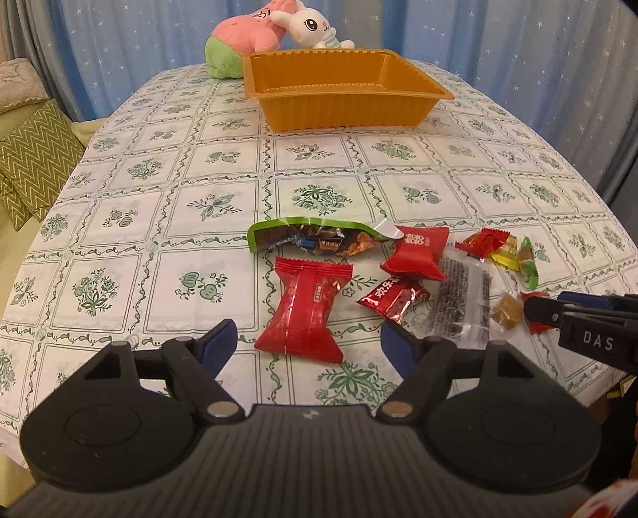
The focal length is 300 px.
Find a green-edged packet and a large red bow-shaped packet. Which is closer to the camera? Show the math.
Green-edged packet: pixel (315, 236), depth ≈ 20.8 cm
Large red bow-shaped packet: pixel (304, 312), depth ≈ 16.4 cm
Depths: 16.4 < 20.8
Answer: large red bow-shaped packet
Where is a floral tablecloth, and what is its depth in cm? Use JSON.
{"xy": [200, 171], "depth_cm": 29.8}
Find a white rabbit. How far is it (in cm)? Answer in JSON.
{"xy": [311, 23], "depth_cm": 46.2}
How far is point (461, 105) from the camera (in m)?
0.46
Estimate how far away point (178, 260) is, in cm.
22.0
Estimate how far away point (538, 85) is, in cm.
63.2
